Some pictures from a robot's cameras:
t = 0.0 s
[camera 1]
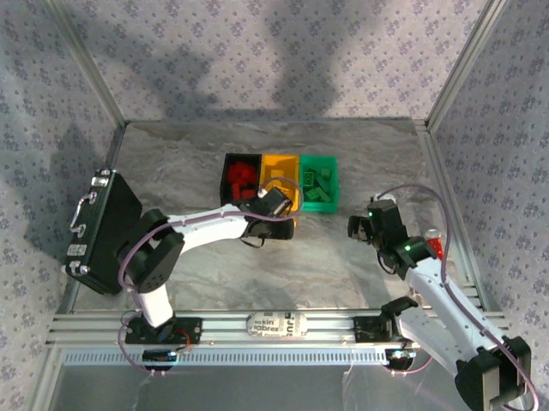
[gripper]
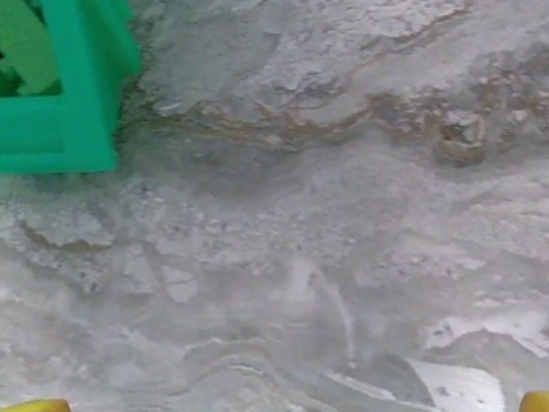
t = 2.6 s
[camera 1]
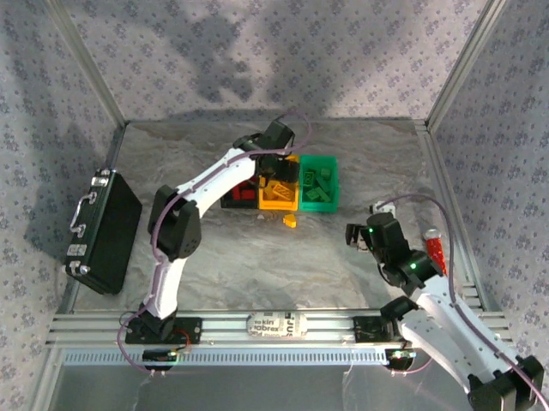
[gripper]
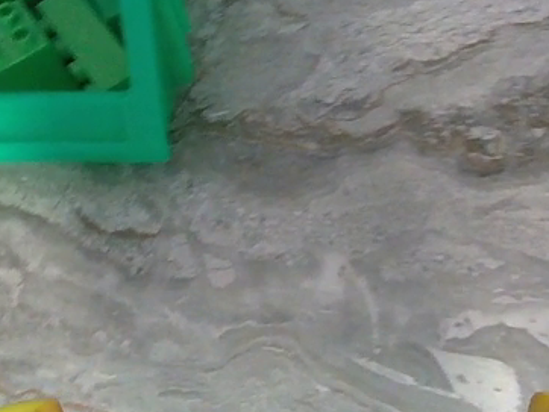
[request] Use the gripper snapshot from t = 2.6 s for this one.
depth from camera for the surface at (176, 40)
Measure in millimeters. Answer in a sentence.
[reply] It's 250mm away.
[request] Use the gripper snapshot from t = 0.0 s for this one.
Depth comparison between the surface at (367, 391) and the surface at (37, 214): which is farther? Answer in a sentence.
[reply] That would be the surface at (37, 214).
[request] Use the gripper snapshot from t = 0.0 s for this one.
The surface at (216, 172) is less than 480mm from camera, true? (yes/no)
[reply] Yes.
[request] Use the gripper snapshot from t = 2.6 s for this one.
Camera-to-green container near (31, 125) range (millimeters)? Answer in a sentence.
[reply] Its depth is about 239mm.
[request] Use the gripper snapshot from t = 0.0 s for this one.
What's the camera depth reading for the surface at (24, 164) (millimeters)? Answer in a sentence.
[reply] I'd say 217mm.
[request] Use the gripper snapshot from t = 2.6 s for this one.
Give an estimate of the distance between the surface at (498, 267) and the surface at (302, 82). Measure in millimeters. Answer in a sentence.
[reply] They're about 121mm apart.
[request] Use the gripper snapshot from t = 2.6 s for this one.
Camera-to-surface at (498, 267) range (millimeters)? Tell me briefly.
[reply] 233mm, roughly.
